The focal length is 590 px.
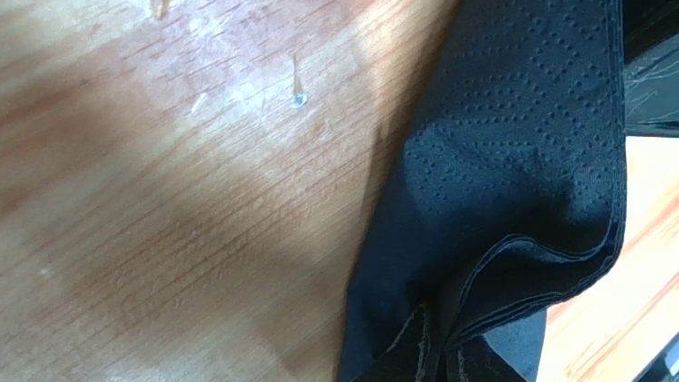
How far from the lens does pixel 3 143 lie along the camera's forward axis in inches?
3.31

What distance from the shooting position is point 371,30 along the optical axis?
10.6cm

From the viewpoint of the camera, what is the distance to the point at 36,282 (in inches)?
3.71

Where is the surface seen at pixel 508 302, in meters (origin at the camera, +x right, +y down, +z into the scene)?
(0.034, 0.022, 0.113)

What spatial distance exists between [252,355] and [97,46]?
0.068m

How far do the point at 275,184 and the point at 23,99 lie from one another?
0.040 meters

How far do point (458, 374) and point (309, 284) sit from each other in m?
0.044

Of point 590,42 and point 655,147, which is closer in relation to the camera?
point 590,42

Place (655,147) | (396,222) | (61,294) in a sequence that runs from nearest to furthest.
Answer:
(61,294) → (396,222) → (655,147)

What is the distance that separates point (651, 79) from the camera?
116 mm

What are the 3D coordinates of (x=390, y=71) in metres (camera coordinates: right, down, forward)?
(0.010, -0.022, 0.112)

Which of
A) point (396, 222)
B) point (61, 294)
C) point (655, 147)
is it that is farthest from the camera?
point (655, 147)

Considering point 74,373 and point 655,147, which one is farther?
point 655,147

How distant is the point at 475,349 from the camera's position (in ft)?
0.335

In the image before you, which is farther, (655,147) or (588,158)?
(655,147)

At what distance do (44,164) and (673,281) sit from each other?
0.267 meters

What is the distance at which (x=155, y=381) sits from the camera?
11.5 cm

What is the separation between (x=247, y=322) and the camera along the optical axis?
0.395 ft

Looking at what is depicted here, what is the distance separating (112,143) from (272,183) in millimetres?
27

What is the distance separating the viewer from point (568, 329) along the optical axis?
212 millimetres

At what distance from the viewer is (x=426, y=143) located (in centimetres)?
11.7

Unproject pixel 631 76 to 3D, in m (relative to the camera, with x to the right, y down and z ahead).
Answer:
(0.061, -0.024, 0.117)

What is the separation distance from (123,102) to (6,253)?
0.026 m
